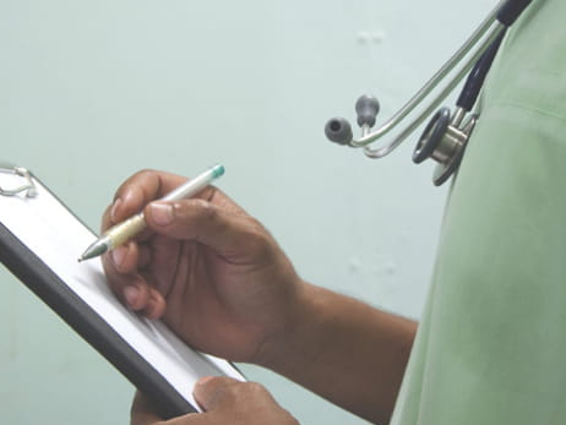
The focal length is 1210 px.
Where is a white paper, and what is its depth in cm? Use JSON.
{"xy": [90, 277], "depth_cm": 83.1}
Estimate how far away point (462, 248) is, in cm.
67.8
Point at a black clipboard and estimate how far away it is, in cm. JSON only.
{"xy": [49, 278], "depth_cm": 74.8}
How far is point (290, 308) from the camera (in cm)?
99.4
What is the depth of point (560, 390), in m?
0.642
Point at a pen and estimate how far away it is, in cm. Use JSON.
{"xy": [139, 218], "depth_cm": 88.5}
